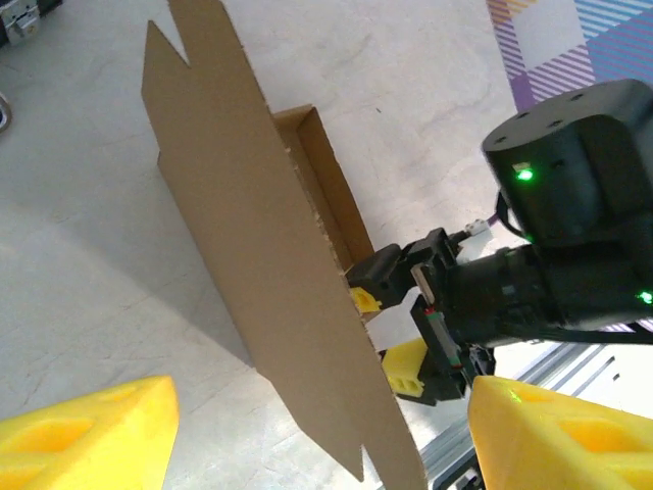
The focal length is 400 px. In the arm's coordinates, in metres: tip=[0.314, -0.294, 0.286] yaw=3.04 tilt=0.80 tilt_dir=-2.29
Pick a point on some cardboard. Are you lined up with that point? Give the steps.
Cardboard: pixel (272, 240)
Spot straight below the gripper: (153, 341)
Gap right in the image ~ 0.021 m
Gap up in the image ~ 0.052 m
Image right, in the arm's axes = (cos(yaw), sin(yaw)) = (cos(3.04), sin(3.04)) = (-0.995, 0.101)
Image up, in the arm's axes = (-sin(yaw), cos(yaw)) = (-0.101, -0.995)
Move = gap right * image right + gap up * image up = 0.021 * (-0.995, 0.101) + 0.052 * (-0.101, -0.995) = (-0.026, -0.050) m
New position = tip + move = (0.314, -0.294) + (-0.026, -0.050) = (0.288, -0.344) m
Length of the move = sqrt((-0.026)**2 + (-0.050)**2) = 0.056 m
Lined up (within 0.02 m)? 0.056 >= 0.02, so no
